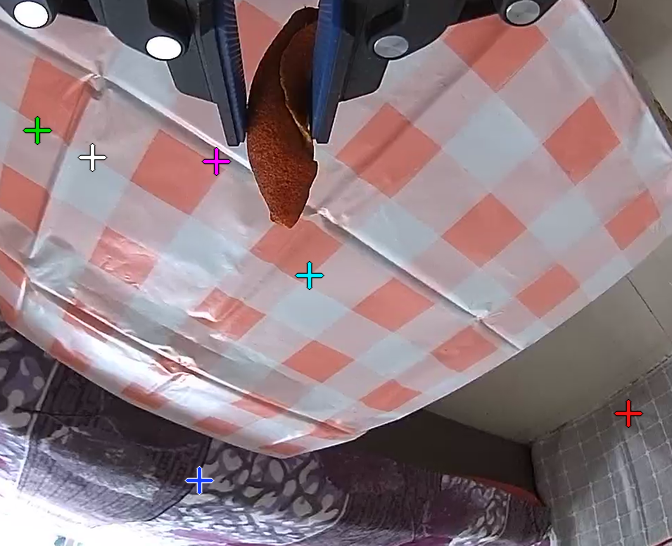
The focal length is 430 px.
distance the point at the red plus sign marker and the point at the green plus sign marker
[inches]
58.3 in
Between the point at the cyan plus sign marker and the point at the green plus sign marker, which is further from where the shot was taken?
the point at the cyan plus sign marker
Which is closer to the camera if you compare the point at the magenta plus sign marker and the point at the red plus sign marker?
the point at the magenta plus sign marker
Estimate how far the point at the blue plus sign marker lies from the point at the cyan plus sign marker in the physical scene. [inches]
16.8 in
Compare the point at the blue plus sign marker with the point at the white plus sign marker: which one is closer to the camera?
the point at the white plus sign marker
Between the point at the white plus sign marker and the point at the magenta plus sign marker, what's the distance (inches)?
4.0 in
